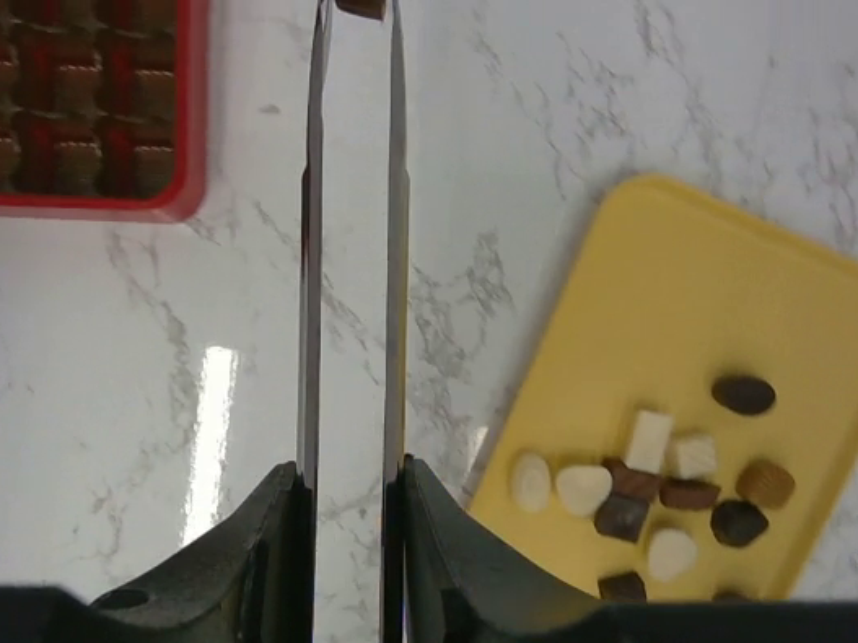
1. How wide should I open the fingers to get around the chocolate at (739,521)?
Around 1.3 in
